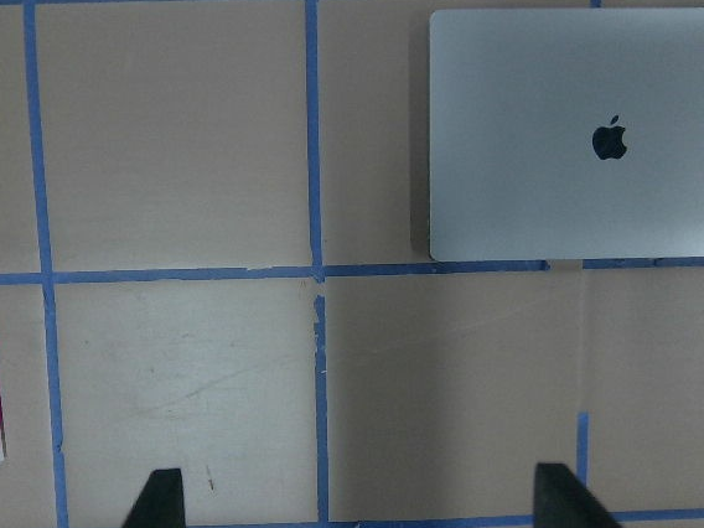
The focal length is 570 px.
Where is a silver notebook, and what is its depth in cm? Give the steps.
Pixel: (568, 134)
Edge pixels: (565, 8), (567, 259)
Size in pixels = sqrt((567 - 565)^2 + (259 - 8)^2) = 251 px
Physical size ≈ 21.2 cm
Distance = focal length * physical size / size in pixels = 570 * 21.2 / 251 = 48.1 cm
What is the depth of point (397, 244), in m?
0.498
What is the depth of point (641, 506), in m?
0.535
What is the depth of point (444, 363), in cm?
51.6
